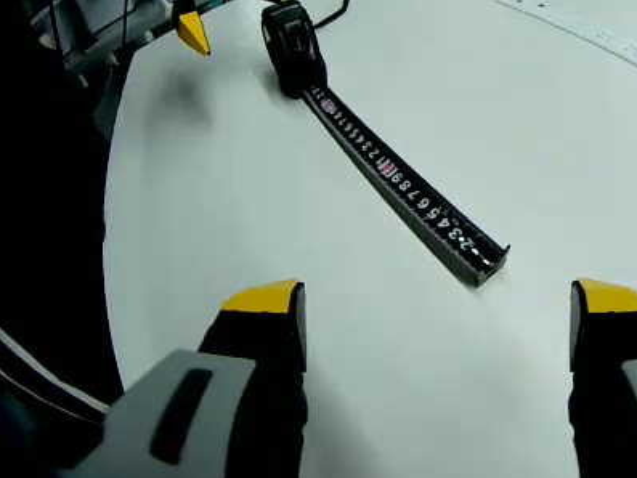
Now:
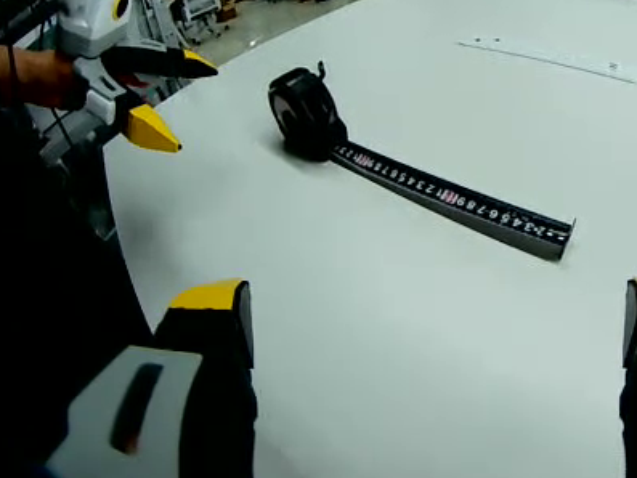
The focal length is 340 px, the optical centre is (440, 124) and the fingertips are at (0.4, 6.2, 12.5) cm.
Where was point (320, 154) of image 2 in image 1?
[294, 91]
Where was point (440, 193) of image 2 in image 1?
[380, 161]
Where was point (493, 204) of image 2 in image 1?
[428, 192]
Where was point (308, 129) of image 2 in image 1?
[287, 62]
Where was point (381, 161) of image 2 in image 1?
[342, 110]
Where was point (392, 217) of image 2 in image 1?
[331, 173]
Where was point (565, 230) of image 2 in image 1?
[495, 254]
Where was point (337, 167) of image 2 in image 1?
[305, 107]
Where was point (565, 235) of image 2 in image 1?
[491, 261]
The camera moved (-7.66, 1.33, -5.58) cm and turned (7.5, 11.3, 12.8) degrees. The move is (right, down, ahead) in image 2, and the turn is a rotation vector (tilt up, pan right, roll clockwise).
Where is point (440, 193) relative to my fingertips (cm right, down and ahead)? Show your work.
Same point in image 1: (380, 161)
Lens distortion: small
Without the rotation = (380, 161) rotated by (-7.5, -11.3, -12.8) degrees = (321, 232)
Disparity in x = 321 - 440 = -119 px
Pixels from centre = 321 - 440 = -119 px
Depth = (focal length * move right - pixels from centre * move ahead) / disparity = (340 * (-7.66) - (-119) * (-5.58)) / (-119) = (-2604.4 - 664.02) / (-119) = -3268.42 / (-119) = 27.5 cm
Right of the camera = (x - centre x) * depth / focal length = (440 - 440) * 27.5 / 340 = 0.0 cm
Down from the camera = (y - centre y) * depth / focal length = (193 - 124) * 27.5 / 340 = 5.6 cm
From the fingertips = (right, down, depth) - fingertips = (0.0, 5.6, 27.5) - (0.4, 6.2, 12.5) = (-0.4, -0.6, 15.0) cm
Would closing now pinch that exact spot? no
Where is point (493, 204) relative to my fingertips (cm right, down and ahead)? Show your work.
Same point in image 1: (428, 192)
Lens distortion: small
Without the rotation = (428, 192) rotated by (-7.5, -11.3, -12.8) degrees = (380, 251)
Disparity in x = 380 - 493 = -113 px
Pixels from centre = 380 - 440 = -60 px
Depth = (focal length * move right - pixels from centre * move ahead) / disparity = (340 * (-7.66) - (-60) * (-5.58)) / (-113) = (-2604.4 - 334.8) / (-113) = -2939.2 / (-113) = 26.0 cm
Right of the camera: about 4.2 cm
Down from the camera: about 6.3 cm
From the fingertips = (right, down, depth) - fingertips = (4.2, 6.3, 26.0) - (0.4, 6.2, 12.5) = (3.8, 0.1, 13.5) cm
Would closing now pinch that exact spot? no
